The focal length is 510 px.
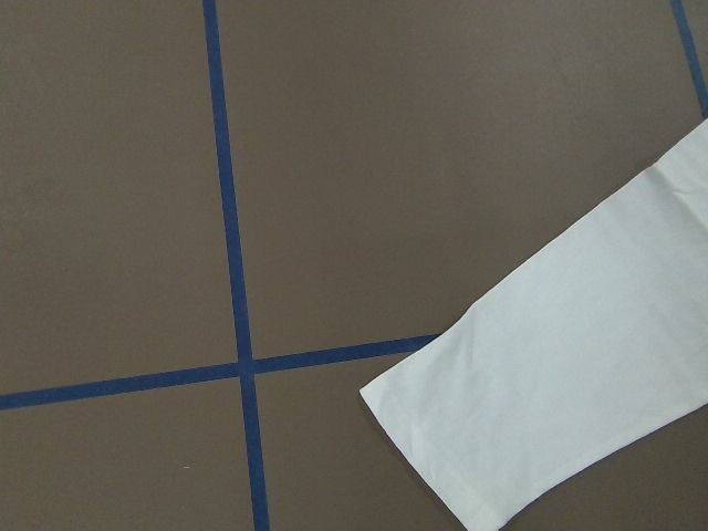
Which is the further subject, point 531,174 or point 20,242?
point 531,174

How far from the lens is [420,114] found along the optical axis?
0.406 metres

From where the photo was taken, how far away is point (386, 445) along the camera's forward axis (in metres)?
0.359

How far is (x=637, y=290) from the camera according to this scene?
1.288 ft

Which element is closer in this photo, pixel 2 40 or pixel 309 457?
pixel 309 457

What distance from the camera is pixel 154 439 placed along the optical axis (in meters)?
0.347

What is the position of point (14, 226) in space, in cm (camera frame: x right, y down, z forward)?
(-24.1, -3.0, 36.4)

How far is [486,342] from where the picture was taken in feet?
1.235

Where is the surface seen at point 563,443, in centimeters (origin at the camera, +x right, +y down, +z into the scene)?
(14.9, 12.5, 36.8)

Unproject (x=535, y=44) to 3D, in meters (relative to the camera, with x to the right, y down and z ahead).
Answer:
(0.151, -0.186, 0.427)

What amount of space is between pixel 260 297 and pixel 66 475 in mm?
171

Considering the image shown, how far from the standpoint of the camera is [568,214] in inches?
15.84

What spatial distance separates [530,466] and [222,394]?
221 mm

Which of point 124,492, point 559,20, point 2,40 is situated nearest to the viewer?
point 124,492

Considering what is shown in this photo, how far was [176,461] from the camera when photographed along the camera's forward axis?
0.345 m

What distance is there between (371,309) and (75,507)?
23.6 cm

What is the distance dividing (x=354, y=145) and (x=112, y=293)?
20.7 centimetres

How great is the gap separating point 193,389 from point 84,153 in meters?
0.191

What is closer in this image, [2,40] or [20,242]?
[20,242]

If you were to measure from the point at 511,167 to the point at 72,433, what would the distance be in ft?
1.214

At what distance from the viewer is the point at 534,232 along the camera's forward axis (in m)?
0.397

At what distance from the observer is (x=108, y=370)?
0.352 metres

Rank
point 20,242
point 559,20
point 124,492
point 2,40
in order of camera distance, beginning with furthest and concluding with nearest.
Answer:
1. point 559,20
2. point 2,40
3. point 20,242
4. point 124,492
